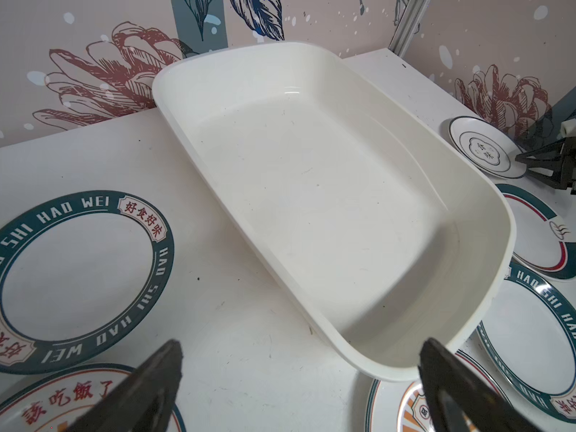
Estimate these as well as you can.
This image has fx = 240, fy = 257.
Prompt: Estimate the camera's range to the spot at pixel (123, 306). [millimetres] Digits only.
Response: 263

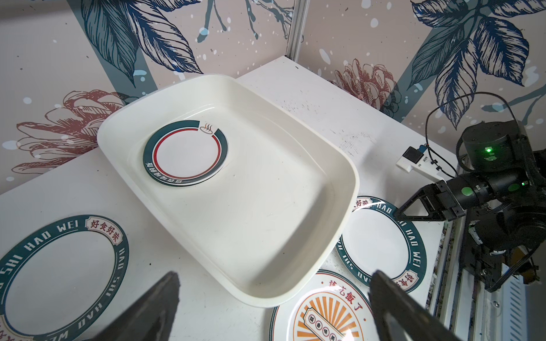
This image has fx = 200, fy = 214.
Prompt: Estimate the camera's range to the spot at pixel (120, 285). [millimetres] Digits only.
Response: 305

